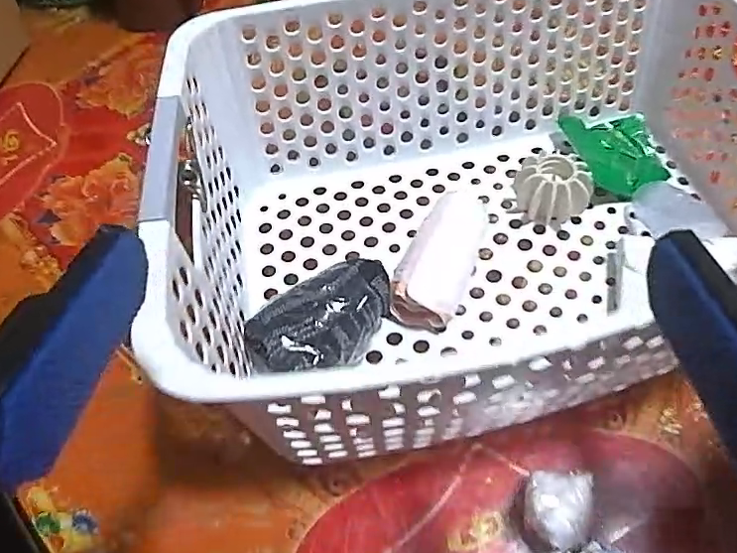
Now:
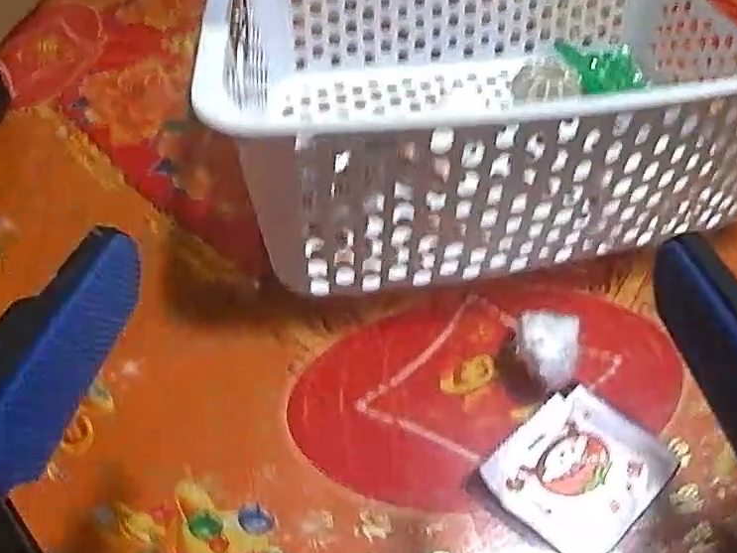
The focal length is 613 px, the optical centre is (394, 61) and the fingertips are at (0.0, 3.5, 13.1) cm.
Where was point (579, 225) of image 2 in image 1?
[594, 364]
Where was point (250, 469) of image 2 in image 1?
out of view
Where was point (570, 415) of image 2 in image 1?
out of view
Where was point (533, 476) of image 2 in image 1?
out of view
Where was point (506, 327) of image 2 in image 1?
[515, 478]
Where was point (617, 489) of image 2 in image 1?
out of view
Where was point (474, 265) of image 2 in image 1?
[477, 430]
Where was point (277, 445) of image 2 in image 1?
out of view
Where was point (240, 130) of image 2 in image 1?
[193, 399]
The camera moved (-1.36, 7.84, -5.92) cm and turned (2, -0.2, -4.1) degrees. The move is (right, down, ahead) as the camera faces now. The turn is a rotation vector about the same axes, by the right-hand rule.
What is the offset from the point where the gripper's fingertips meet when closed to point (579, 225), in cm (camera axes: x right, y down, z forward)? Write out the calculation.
Same point in image 1: (594, 364)
Lens distortion: too large to triangulate
Depth ≈ 29.2 cm
Right of the camera ≈ 9.4 cm
Down from the camera ≈ 8.3 cm
From the fingertips = (right, down, depth) - fingertips = (9.4, 8.3, 29.2) - (0.0, 3.5, 13.1) = (9.4, 4.8, 16.1) cm
Would closing now pinch that exact spot? no
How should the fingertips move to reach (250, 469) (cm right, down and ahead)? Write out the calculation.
Same point in image 1: out of view, so can't triangulate
Depth ≈ 23.2 cm
Right of the camera ≈ -6.7 cm
Down from the camera ≈ 18.8 cm
From the fingertips = (right, down, depth) - fingertips = (-6.7, 18.8, 23.2) - (0.0, 3.5, 13.1) = (-6.7, 15.3, 10.1) cm
Would closing now pinch that exact spot? no
